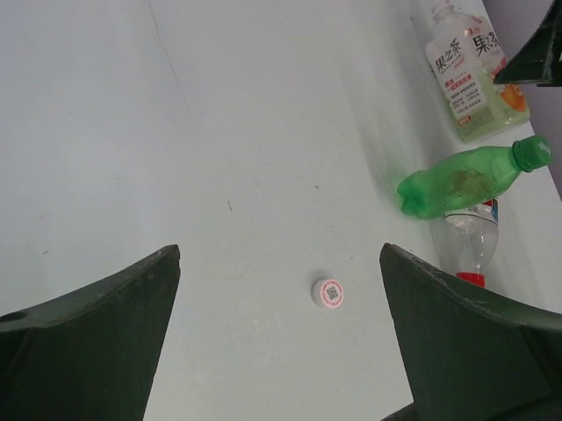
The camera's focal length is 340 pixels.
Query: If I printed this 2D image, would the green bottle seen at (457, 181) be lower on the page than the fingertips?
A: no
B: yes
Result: A: no
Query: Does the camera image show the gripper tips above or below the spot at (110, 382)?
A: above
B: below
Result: A: above
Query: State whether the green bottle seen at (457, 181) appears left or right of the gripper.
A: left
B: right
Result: B: right
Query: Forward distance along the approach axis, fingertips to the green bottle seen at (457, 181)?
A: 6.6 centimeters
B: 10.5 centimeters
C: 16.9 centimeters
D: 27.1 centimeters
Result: C: 16.9 centimeters
